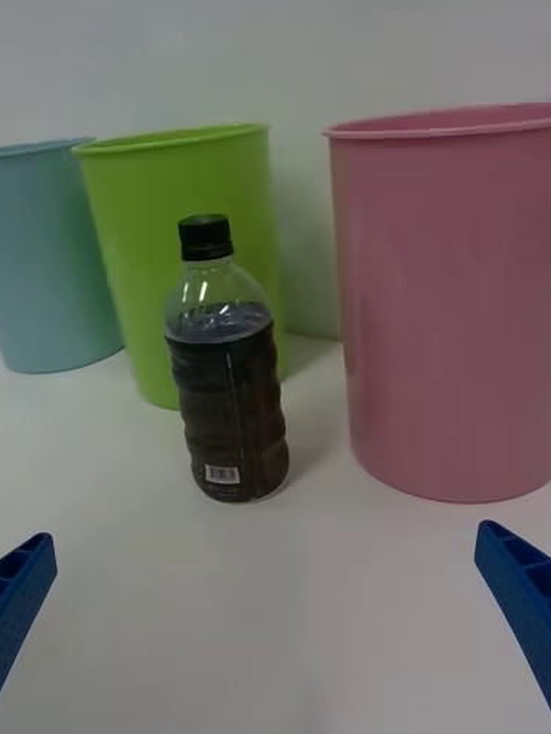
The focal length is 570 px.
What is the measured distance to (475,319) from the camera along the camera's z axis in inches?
11.79

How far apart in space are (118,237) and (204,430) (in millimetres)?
178

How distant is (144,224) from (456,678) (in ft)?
1.15

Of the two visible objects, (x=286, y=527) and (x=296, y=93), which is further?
(x=296, y=93)

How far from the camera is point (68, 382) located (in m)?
0.58

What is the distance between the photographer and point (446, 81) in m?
0.44

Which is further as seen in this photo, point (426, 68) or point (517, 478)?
point (426, 68)

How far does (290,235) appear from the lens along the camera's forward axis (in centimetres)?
57.8

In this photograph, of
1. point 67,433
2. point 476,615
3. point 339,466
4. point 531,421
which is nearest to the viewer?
point 476,615

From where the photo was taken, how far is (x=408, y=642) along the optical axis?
0.27 metres

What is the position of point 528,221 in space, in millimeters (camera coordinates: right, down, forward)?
(120, -69, 273)

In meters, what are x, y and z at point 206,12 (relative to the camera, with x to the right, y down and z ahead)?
(-0.063, -0.325, 0.522)

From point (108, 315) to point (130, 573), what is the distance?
0.34 meters

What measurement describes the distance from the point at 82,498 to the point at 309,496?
0.533ft

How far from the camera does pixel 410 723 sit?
23.7 cm

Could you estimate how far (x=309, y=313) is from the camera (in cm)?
60.8

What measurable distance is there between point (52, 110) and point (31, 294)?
261mm

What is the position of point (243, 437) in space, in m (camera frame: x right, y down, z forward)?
(-0.020, 0.045, 0.357)

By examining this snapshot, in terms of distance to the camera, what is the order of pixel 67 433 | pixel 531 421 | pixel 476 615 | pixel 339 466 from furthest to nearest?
pixel 67 433, pixel 339 466, pixel 531 421, pixel 476 615

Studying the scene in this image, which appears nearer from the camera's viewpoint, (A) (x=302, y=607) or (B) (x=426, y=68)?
(A) (x=302, y=607)

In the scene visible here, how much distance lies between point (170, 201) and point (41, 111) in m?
0.39

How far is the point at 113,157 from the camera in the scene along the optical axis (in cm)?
40.2

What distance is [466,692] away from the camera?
247mm
